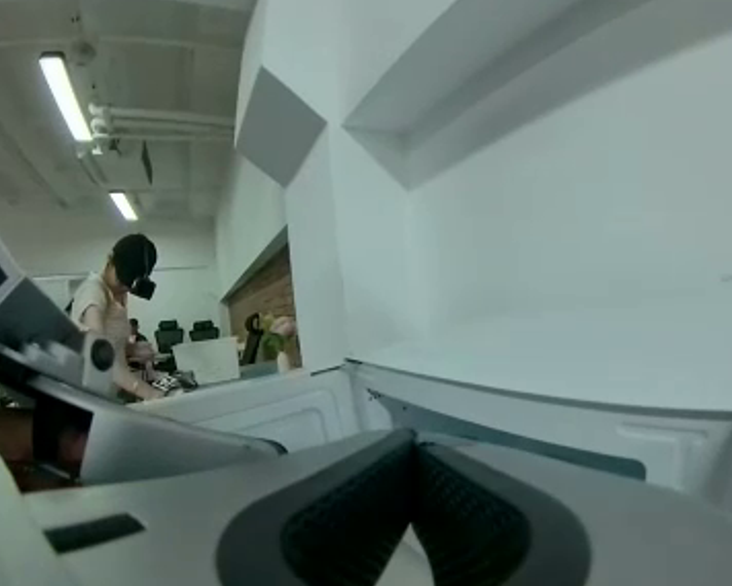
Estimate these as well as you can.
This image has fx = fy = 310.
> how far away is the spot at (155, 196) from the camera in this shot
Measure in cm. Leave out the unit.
382.2
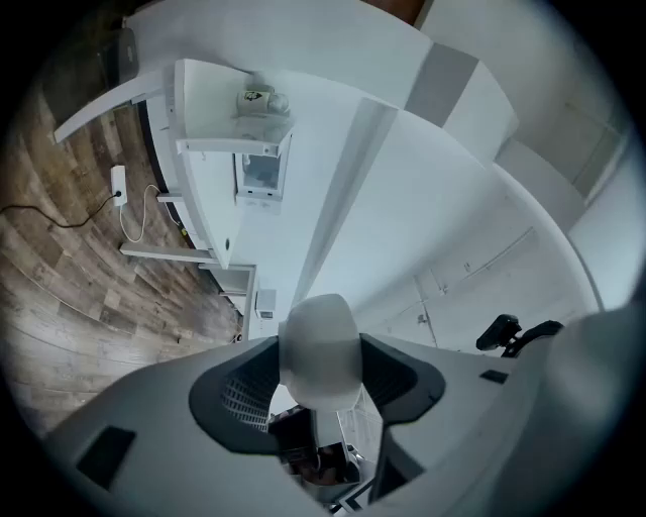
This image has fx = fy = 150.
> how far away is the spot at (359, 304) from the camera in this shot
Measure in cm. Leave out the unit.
298.0
